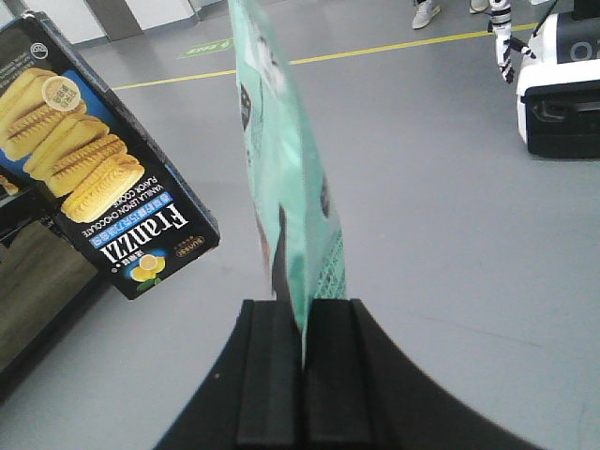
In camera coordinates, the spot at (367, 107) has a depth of 2.396 meters.
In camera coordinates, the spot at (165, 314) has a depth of 1.733 meters.
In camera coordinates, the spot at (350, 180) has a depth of 1.955 meters.
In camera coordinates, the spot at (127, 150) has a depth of 0.319 meters.
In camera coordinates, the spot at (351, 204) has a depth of 1.825 meters.
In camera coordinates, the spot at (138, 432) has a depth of 1.380 meters.
